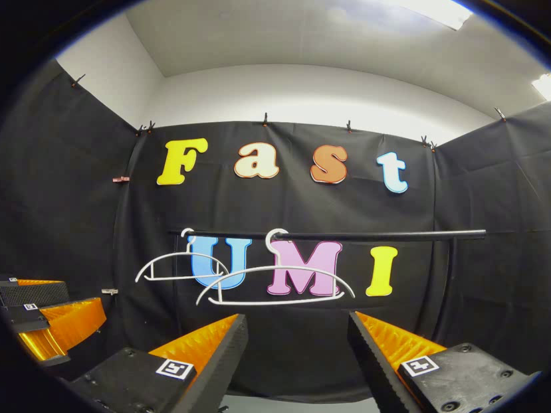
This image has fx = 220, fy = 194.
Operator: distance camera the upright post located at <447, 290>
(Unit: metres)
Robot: 0.231 metres
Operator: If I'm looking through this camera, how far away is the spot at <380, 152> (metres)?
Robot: 1.165 metres
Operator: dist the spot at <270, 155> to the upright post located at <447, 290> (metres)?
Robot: 1.043 metres
